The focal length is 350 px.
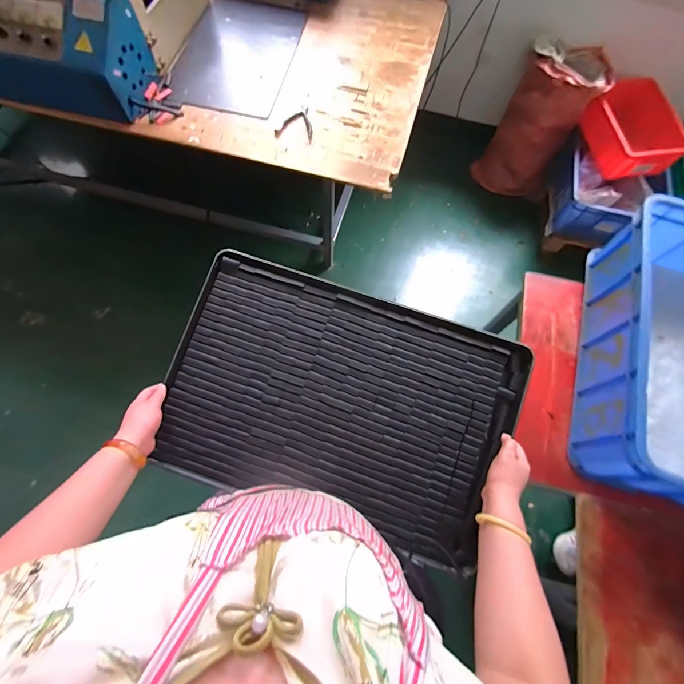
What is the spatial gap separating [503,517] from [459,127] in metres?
1.847

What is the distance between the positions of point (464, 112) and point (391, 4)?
0.569 meters

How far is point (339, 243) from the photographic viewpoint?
1.781 m

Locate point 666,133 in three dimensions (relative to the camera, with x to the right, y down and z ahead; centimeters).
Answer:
(138.6, -89.0, 149.6)

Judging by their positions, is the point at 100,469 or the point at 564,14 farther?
the point at 564,14

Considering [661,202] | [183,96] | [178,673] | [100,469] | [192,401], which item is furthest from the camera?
[183,96]

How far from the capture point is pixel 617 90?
62.73 inches

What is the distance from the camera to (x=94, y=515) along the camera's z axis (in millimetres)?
440

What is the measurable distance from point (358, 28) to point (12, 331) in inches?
73.27

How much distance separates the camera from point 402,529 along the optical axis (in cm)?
59.1

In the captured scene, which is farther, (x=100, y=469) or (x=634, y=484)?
(x=634, y=484)

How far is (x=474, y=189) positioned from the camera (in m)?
1.867

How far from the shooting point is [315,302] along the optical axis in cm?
63.3

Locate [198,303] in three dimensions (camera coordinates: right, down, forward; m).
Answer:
(-0.261, -0.070, 0.637)

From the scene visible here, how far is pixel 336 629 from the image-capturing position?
22.6 centimetres

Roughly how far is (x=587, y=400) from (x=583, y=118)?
1.408 meters

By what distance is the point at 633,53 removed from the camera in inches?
56.53

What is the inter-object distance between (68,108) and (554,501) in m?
2.118

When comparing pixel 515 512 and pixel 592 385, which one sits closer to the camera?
pixel 515 512

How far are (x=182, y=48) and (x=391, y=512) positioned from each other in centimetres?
150.6

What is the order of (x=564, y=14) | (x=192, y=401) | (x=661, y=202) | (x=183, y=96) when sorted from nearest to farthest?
(x=192, y=401) → (x=661, y=202) → (x=183, y=96) → (x=564, y=14)

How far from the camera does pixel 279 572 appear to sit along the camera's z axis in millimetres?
265

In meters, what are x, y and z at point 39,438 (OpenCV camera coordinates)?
(-1.278, 0.407, 1.479)
